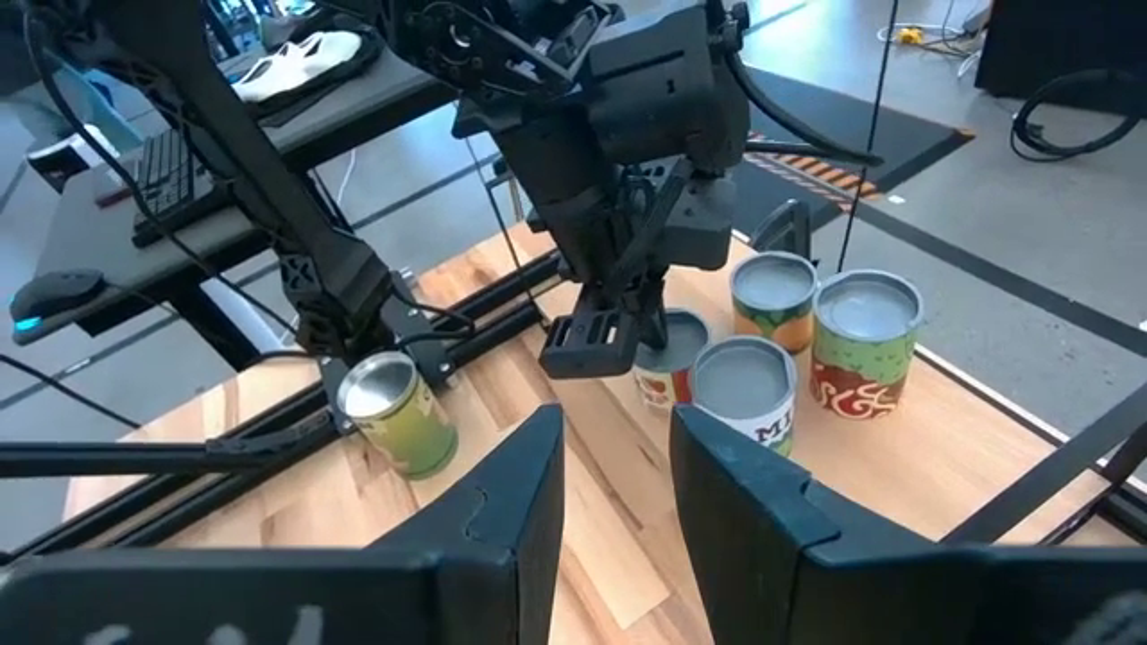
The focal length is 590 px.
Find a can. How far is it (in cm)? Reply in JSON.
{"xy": [388, 402], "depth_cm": 46.4}
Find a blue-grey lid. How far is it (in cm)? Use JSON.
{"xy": [866, 303], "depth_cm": 37.8}
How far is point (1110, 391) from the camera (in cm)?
129.1
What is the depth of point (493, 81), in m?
0.273
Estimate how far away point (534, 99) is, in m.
0.275
